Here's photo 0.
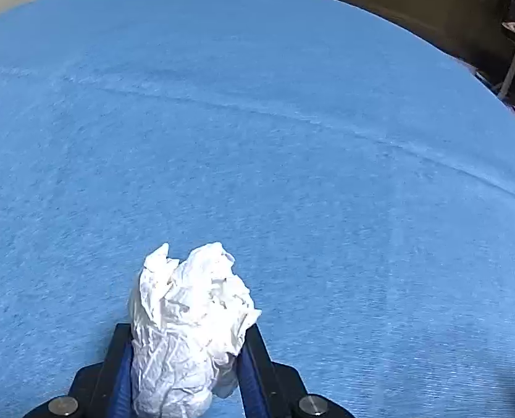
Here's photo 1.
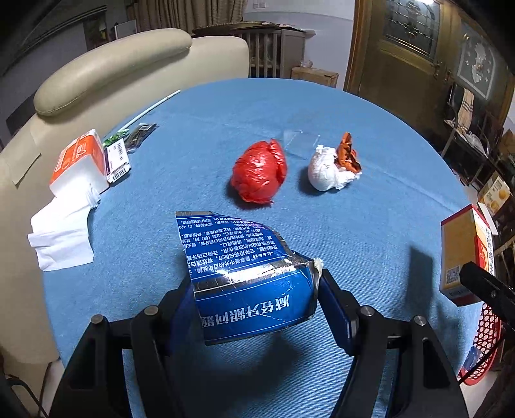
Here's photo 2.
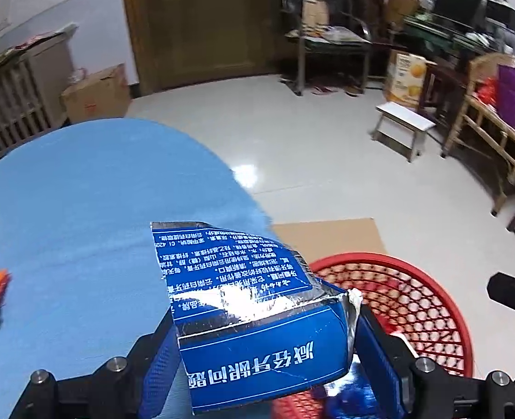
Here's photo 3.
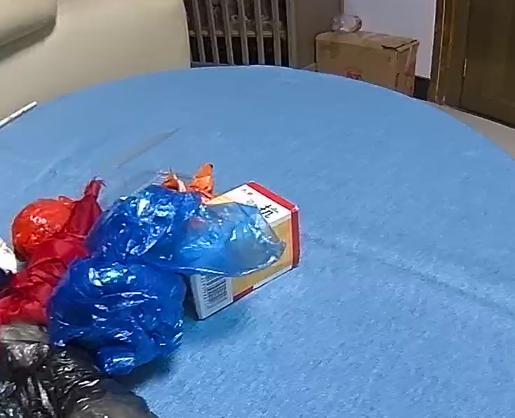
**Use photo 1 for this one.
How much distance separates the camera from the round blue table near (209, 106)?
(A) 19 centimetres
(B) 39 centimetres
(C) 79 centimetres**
B

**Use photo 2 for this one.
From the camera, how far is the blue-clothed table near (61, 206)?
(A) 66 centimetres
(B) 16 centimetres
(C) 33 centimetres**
C

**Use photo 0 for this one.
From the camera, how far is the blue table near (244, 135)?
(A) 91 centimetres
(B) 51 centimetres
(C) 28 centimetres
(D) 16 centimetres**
C

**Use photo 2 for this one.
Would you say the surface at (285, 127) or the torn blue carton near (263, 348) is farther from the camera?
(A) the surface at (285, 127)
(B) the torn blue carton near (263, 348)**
A

